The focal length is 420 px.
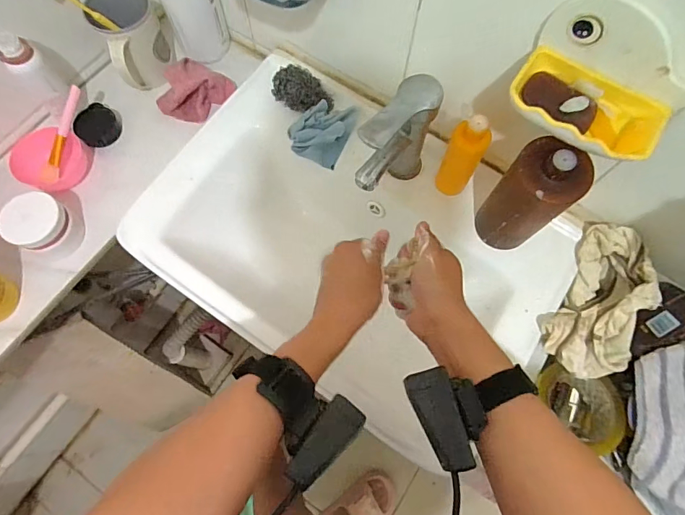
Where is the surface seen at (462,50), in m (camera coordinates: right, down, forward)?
(0.146, -0.251, 0.505)

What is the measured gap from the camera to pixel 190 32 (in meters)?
0.54

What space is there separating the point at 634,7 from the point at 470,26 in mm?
220

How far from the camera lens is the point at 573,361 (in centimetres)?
43.7

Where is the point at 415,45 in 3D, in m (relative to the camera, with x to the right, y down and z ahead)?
(0.091, -0.264, 0.518)

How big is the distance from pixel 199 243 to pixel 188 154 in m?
0.11

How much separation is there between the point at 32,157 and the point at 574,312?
67.6 cm

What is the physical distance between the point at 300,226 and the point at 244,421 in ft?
1.10

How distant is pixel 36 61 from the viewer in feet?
1.52

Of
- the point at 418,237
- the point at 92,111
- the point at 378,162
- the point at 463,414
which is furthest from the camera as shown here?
the point at 92,111

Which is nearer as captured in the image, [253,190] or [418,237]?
[418,237]

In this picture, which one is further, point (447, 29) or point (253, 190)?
point (253, 190)

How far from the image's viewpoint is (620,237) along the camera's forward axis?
0.47 meters

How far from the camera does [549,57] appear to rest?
35.4 cm

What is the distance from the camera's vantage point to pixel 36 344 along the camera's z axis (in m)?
0.68

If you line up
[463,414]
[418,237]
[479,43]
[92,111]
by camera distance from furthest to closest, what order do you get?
[92,111], [479,43], [418,237], [463,414]

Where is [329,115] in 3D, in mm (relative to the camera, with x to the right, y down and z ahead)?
(-17, -183, 537)

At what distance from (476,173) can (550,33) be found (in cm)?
21.2

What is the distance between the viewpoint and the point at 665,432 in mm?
427

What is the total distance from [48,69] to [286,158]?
0.953 ft

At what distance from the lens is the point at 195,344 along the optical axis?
118.4cm

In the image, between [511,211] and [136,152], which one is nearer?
[511,211]

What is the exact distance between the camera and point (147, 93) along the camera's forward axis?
0.58m
